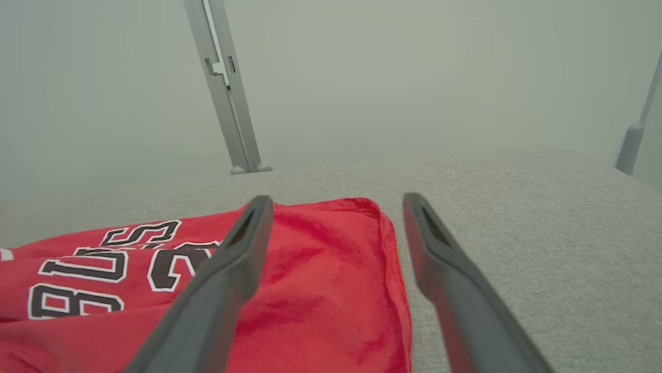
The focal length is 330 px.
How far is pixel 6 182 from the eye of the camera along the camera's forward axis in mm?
828

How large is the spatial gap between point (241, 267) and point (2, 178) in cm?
112.7

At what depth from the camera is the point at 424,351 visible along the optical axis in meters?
0.214

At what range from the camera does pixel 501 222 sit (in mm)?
316

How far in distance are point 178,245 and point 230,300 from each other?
9.69 inches

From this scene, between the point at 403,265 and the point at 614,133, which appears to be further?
the point at 614,133

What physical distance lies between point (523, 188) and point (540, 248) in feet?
0.344

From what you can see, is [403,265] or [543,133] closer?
[403,265]

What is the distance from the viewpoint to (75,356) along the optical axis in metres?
0.194

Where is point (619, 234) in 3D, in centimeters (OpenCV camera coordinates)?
(25.7, 4.3, 28.8)

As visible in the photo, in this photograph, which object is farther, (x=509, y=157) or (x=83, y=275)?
(x=509, y=157)

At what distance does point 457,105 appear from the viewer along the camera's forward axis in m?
0.755

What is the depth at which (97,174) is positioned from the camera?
823mm

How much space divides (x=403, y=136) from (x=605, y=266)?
1.854 feet

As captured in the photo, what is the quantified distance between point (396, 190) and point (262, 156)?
0.500 metres

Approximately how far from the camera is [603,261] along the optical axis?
0.262 metres

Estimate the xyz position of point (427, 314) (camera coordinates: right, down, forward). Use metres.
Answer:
(0.069, 0.091, 0.236)

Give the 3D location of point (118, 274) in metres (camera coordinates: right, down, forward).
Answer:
(-0.157, 0.065, 0.238)

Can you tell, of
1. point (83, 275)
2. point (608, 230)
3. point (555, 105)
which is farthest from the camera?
point (555, 105)

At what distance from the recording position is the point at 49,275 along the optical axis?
0.228m

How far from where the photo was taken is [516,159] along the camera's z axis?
435 mm

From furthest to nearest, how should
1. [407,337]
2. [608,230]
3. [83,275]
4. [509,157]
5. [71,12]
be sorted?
1. [71,12]
2. [509,157]
3. [608,230]
4. [83,275]
5. [407,337]

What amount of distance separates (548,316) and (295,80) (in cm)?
63.6
